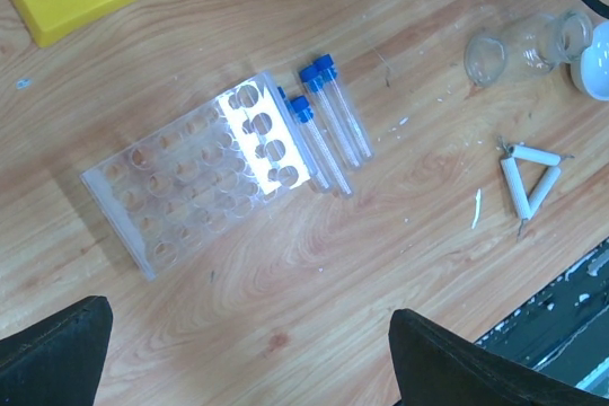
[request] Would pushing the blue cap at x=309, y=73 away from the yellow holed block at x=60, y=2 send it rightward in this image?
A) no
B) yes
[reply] B
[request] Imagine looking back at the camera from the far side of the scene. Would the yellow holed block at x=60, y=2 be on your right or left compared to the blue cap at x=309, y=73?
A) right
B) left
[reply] A
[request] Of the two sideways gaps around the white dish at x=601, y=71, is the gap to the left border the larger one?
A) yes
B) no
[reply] A
